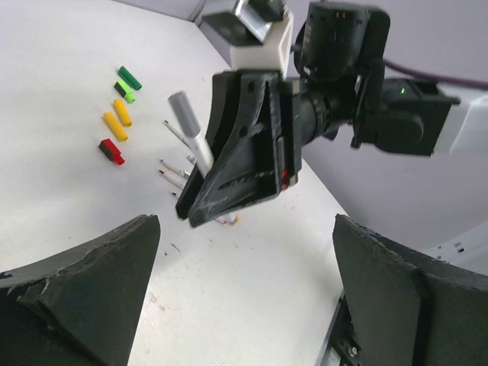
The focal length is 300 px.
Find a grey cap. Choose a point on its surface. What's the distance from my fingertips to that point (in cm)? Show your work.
Where the fingertips would meet: pixel (244, 222), depth ≈ 14.9 cm
Grey cap: pixel (178, 101), depth ≈ 19.4 cm
Ahead = object depth - fingertip depth = 19.4 - 14.9 = 4.5 cm
Right of the fingertips ≈ -4.3 cm
Down from the fingertips ≈ -7.3 cm
Straight-line distance = √(ahead² + right² + down²) = √(4.5² + (-4.3)² + (-7.3)²) = 9.6 cm
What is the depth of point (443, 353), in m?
0.068
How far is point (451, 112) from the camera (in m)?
0.262
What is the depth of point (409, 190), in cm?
70.4
